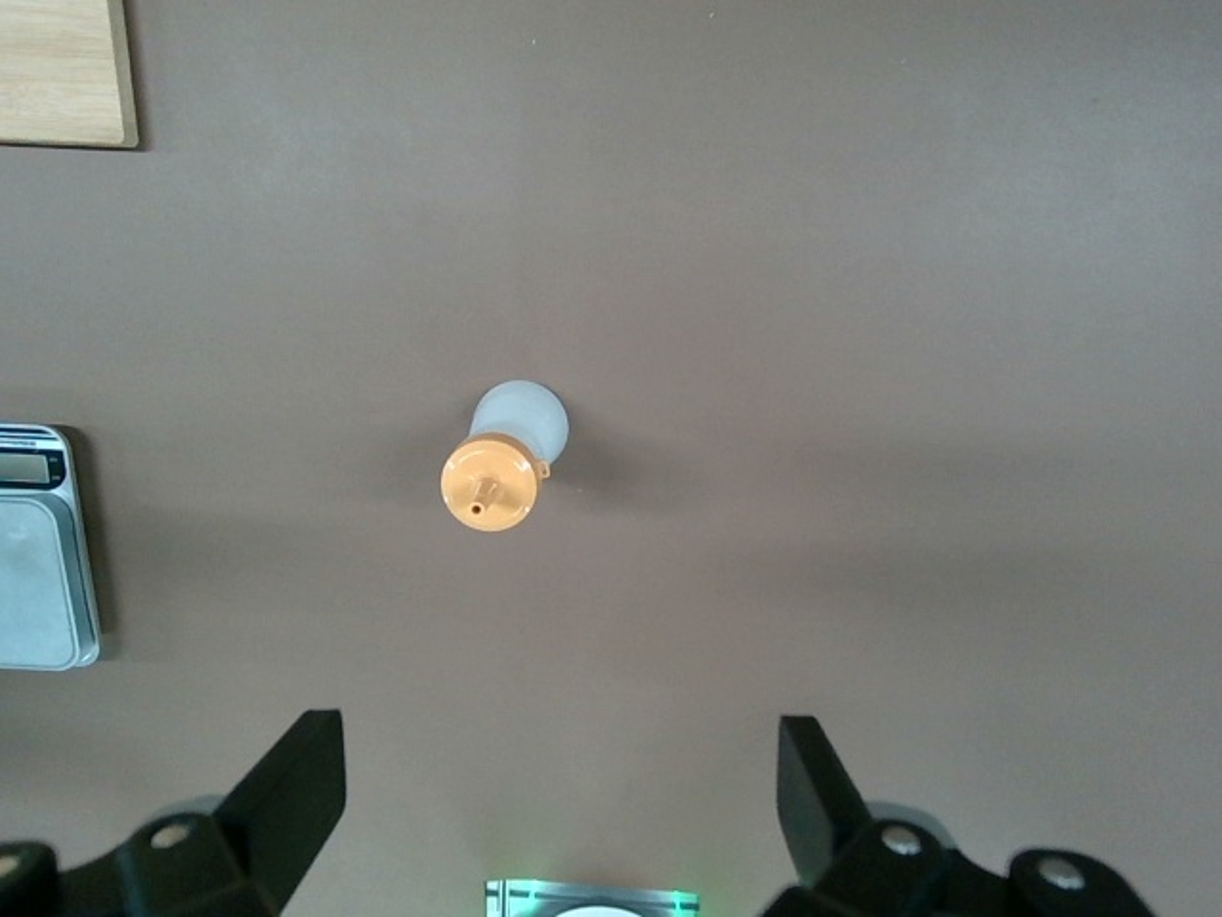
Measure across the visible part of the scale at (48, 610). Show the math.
True size ≈ 19.5 cm
Edges: (49, 428), (49, 669)
Size in the image = 669 - 428 = 241 px
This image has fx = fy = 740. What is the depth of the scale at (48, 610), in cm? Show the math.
Depth = focal length * true size / size in the image = 740 * 19.5 / 241 = 59.9 cm
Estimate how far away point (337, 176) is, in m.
0.517
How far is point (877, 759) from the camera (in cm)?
62.4
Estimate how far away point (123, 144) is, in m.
0.505
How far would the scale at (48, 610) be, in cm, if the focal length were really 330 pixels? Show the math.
Depth = focal length * true size / size in the image = 330 * 19.5 / 241 = 26.7 cm
